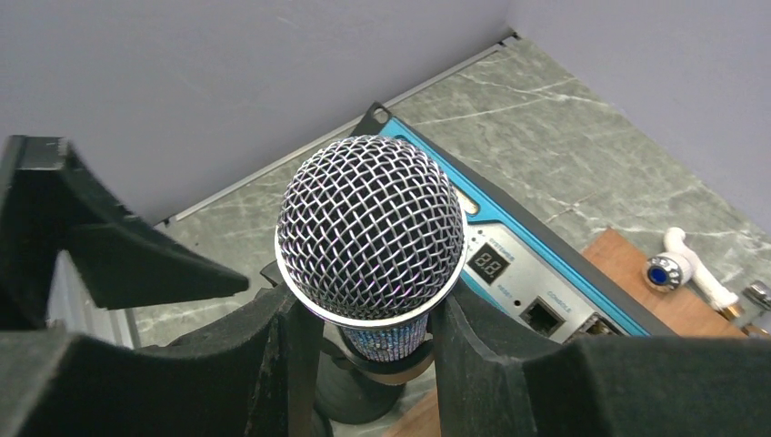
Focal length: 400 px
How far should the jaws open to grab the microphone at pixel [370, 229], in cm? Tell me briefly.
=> roughly 5.2 centimetres
